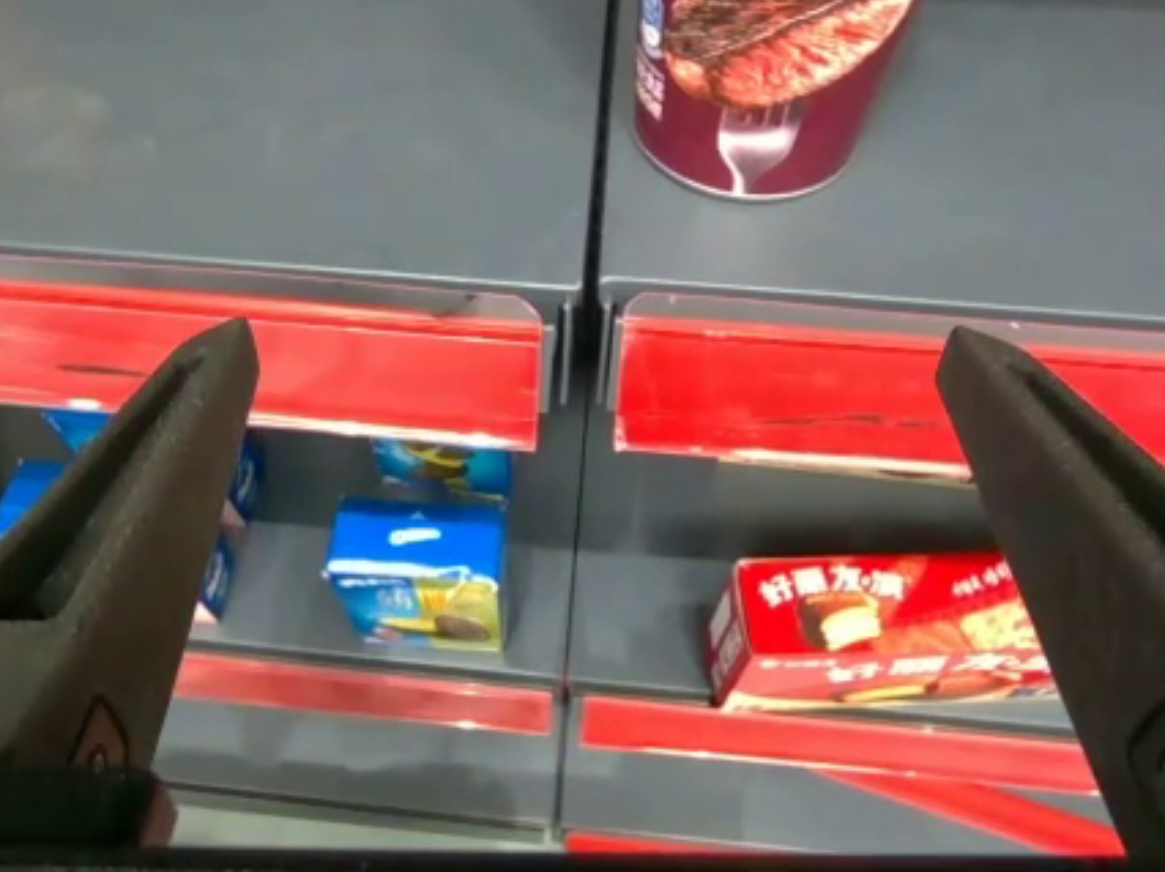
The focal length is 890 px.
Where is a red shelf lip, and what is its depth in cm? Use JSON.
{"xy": [395, 370], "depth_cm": 24.1}
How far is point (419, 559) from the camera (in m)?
0.479
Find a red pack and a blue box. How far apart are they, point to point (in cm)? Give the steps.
Red pack: at (838, 630), depth ≈ 47.0 cm
Blue box: at (414, 567), depth ≈ 47.8 cm
Offset in the image plane ≈ 22.7 cm
Depth offset = 47.8 - 47.0 = 0.8 cm
Distance = √(offset in the image plane² + depth offset²) = √(22.7² + 0.8²) = 22.7 cm
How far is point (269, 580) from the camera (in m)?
0.599
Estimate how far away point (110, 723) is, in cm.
7.9
